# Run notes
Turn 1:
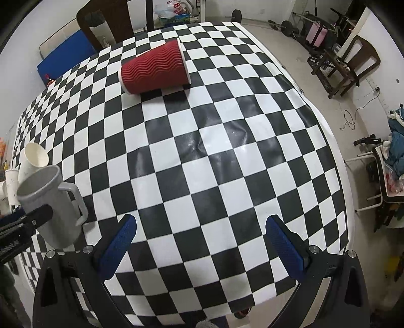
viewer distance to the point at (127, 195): 20.2 centimetres
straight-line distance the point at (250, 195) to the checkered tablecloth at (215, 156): 7.4 centimetres
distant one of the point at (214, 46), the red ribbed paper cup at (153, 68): The point at (214, 46)
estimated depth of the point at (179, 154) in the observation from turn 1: 21.6 centimetres
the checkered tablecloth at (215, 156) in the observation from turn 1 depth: 21.5 centimetres
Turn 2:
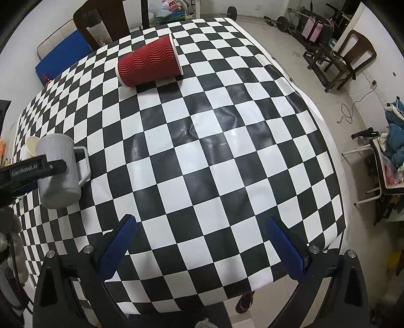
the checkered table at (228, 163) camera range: 21.7 centimetres
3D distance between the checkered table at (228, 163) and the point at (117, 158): 16.8 centimetres
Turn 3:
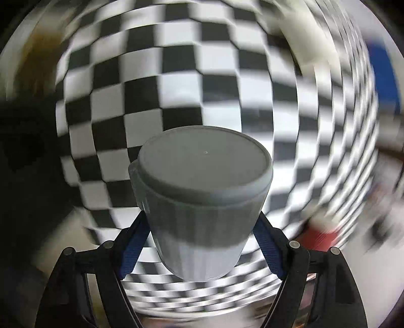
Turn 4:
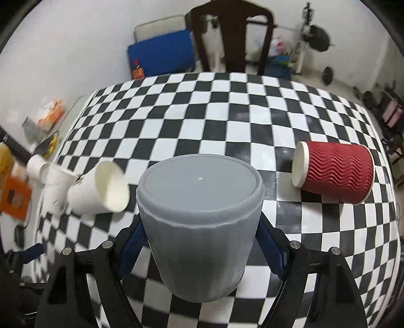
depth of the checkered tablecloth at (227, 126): 23.6 centimetres
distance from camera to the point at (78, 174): 23.6 centimetres
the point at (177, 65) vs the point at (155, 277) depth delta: 66.1 centimetres
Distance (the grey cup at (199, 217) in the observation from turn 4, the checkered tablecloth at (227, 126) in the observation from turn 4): 19.8 centimetres
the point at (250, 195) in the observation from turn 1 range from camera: 20.3 centimetres
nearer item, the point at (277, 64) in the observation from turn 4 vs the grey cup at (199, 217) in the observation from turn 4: The grey cup at (199, 217) in the observation from turn 4
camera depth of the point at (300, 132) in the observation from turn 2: 23.1 centimetres
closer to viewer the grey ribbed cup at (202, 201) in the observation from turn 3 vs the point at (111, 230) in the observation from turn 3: The grey ribbed cup at (202, 201) in the observation from turn 3
